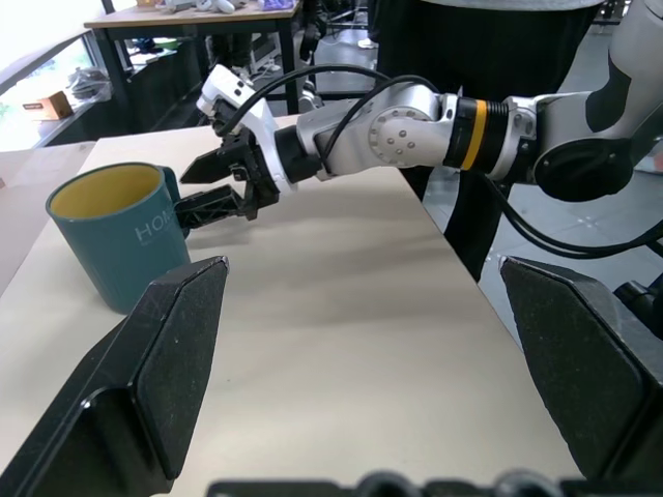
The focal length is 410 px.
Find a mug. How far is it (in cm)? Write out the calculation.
Position in the image: (115, 233)
Opposite edges: (78, 259), (173, 198)
Size in pixels = √((173 − 78)² + (259 − 198)²) = 113 px
Real size ≈ 7.7 cm
Depth = focal length × real size / size in pixels = 410 × 7.7 / 113 = 27.9 cm
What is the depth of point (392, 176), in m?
0.463
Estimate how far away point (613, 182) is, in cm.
29.4
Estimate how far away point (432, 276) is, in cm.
33.2
